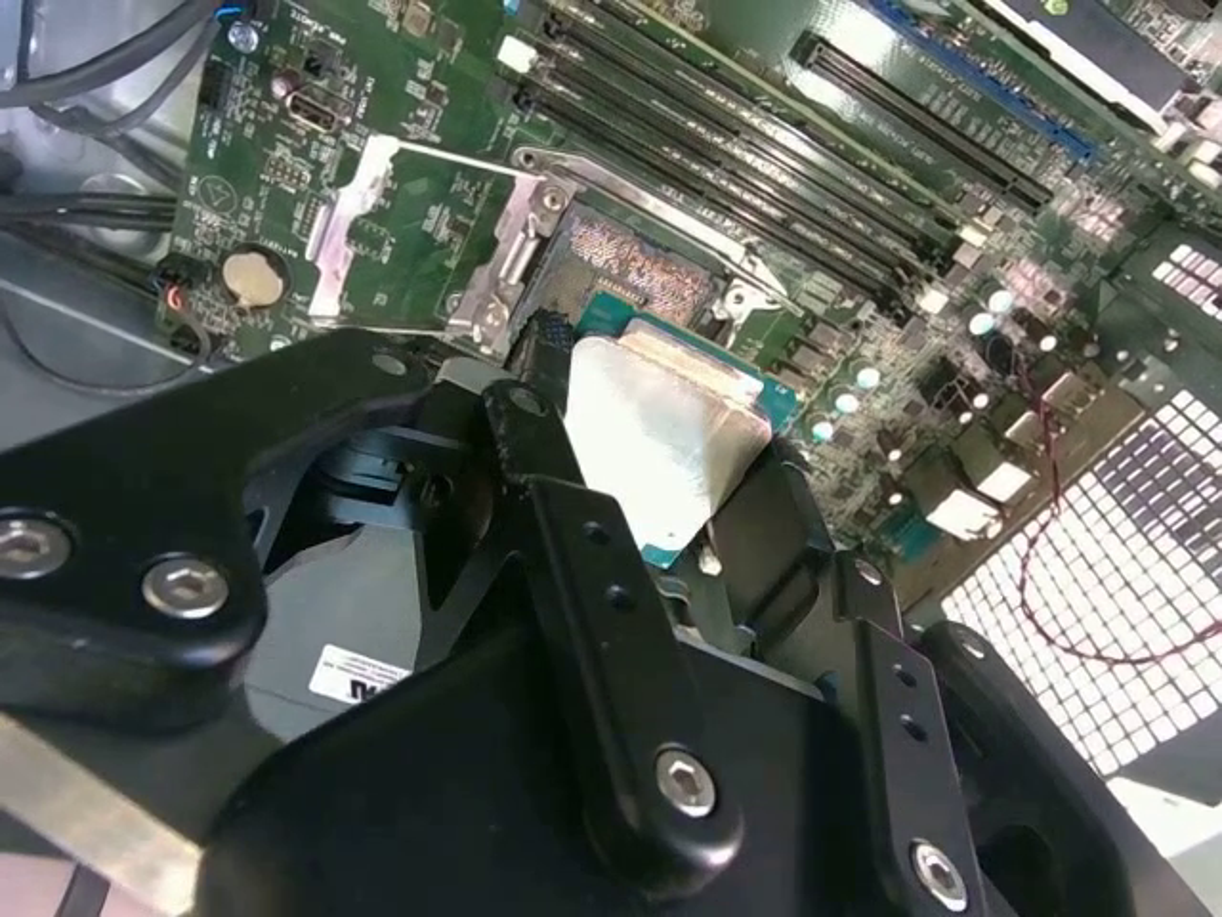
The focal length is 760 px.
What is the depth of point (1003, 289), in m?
0.251
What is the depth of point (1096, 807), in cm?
9.0
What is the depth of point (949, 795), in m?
0.077
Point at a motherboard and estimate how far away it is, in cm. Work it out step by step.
Pixel: (888, 201)
Edges: (167, 278), (1114, 278)
Size in pixels = 1114 - 167 = 947 px
Actual size ≈ 31.6 cm
Depth = focal length × actual size / size in pixels = 760 × 31.6 / 947 = 25.4 cm
